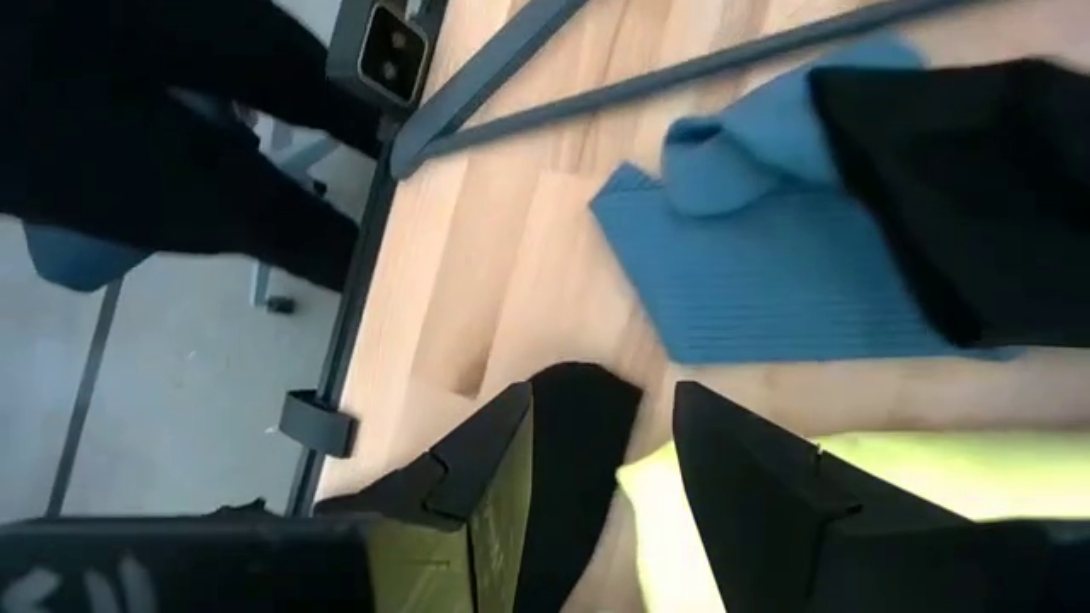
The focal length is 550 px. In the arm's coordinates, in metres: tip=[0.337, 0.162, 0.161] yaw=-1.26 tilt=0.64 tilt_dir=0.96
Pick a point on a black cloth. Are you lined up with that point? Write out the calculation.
Black cloth: at (959, 142)
Where the gripper would land if lowered vertically: (714, 394)
Error right in the image ≈ 0.092 m
Error up in the image ≈ 0.088 m
Image right, in the arm's axes = (cos(yaw), sin(yaw)) = (cos(-1.26), sin(-1.26)) = (0.306, -0.952)
Image up, in the arm's axes = (-sin(yaw), cos(yaw)) = (0.952, 0.306)
Move = error right * image right + error up * image up = 0.092 * (0.306, -0.952) + 0.088 * (0.952, 0.306) = (0.112, -0.061) m
New position = tip + move = (0.337, 0.162) + (0.112, -0.061) = (0.449, 0.101) m
Length of the move = sqrt(0.112^2 + (-0.061)^2) = 0.128 m
Lined up (within 0.02 m)? 0.128 >= 0.02, so no
